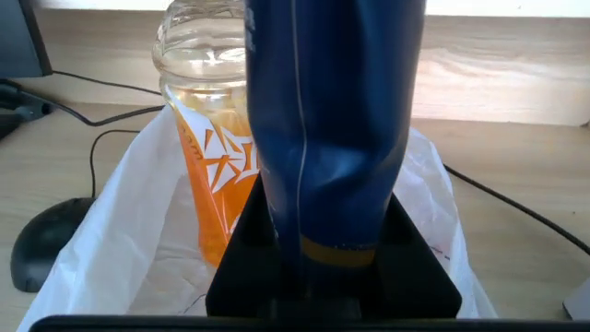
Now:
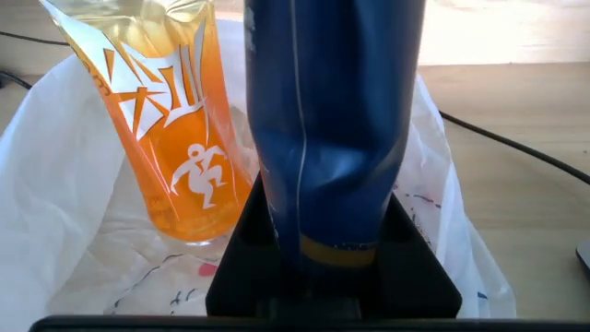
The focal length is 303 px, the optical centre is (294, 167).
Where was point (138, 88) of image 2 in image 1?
[223, 156]
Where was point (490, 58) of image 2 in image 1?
[491, 117]
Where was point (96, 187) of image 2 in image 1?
[158, 221]
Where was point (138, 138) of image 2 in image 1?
[214, 191]
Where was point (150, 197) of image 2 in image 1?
[208, 235]
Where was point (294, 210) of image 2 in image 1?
on the gripper
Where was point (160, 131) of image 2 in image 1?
[231, 186]
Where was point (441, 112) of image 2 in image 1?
[446, 167]
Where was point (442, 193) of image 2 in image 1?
[450, 247]
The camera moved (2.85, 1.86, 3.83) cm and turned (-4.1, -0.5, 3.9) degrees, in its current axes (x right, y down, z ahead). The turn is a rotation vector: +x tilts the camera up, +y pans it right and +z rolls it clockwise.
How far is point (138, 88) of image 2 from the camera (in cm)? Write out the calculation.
In image 1: (223, 156)
Lens distortion: small
Without the rotation = (223, 156) rotated by (4.1, 0.5, -3.9) degrees = (224, 139)
Parallax in x = 224 − 138 = 86 px
Pixels from centre = 224 − 294 = -70 px
Depth = (focal length × move right − pixels from centre × move ahead) ÷ parallax = (303 × 2.85 − (-70) × 3.83) ÷ 86 = (863.55 − (-268.1)) ÷ 86 = 1131.65 ÷ 86 = 13.2 cm
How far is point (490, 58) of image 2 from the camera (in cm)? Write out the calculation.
In image 1: (491, 117)
Lens distortion: small
Without the rotation = (491, 117) rotated by (4.1, 0.5, -3.9) degrees = (493, 80)
Parallax in y = 80 − 58 = 22 px
Pixels from centre = 80 − 167 = -87 px
Depth = (focal length × move down − pixels from centre × move ahead) ÷ parallax = (303 × 1.86 − (-87) × 3.83) ÷ 22 = (563.58 − (-333.21)) ÷ 22 = 896.79 ÷ 22 = 40.8 cm
